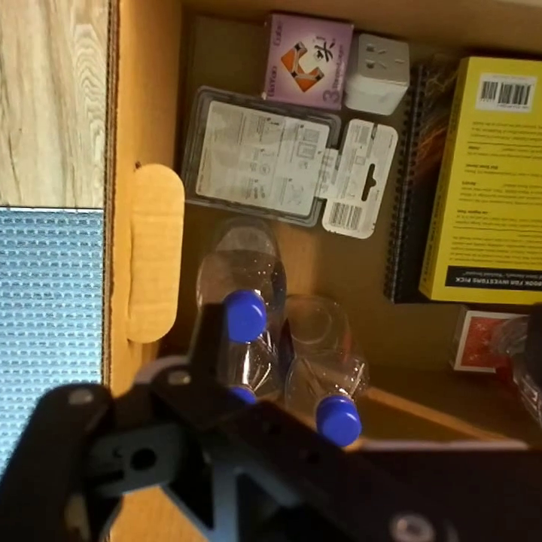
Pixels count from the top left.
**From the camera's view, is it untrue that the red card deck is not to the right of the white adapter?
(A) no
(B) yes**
(B)

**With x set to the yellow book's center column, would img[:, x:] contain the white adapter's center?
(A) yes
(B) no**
(B)

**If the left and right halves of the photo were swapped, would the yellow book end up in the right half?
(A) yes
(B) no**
(B)

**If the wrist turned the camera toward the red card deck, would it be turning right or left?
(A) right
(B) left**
(A)

